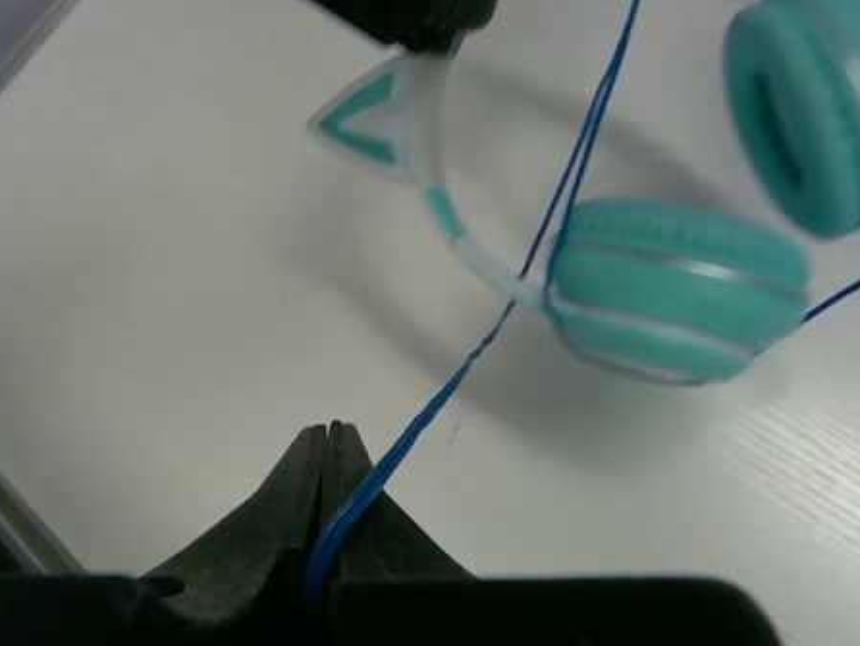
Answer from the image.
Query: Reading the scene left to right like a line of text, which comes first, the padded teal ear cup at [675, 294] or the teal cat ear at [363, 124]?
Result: the teal cat ear
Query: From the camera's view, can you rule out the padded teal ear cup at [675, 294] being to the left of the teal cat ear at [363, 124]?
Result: yes
